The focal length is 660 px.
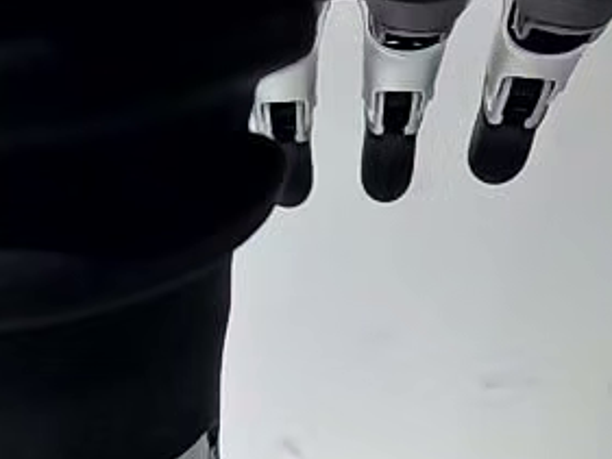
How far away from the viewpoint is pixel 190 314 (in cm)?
7.0

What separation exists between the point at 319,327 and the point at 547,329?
0.20m

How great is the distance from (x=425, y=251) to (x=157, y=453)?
0.53 metres

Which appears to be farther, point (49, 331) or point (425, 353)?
point (425, 353)

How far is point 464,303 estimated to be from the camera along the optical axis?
0.58 meters

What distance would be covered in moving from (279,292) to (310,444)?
0.14 meters

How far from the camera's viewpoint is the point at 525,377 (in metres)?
0.57

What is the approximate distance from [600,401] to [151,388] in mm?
588

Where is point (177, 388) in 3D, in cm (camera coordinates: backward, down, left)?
(-7.2, 1.8, 1.4)

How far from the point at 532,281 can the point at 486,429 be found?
13.9cm

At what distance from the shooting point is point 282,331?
59.2cm

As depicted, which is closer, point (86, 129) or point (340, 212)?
point (86, 129)

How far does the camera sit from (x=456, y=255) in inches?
22.88

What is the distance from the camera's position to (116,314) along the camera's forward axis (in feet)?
0.20

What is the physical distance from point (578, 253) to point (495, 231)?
0.239 feet

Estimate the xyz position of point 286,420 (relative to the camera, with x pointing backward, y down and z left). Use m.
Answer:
(-0.591, 0.177, 0.019)

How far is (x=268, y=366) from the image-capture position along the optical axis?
59.3 centimetres

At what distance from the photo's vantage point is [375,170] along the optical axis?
0.21m

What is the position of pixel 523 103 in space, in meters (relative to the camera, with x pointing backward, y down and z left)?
(-0.178, -0.032, -0.056)

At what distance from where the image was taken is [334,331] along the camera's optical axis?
1.931ft

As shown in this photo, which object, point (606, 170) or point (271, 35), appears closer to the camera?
point (271, 35)
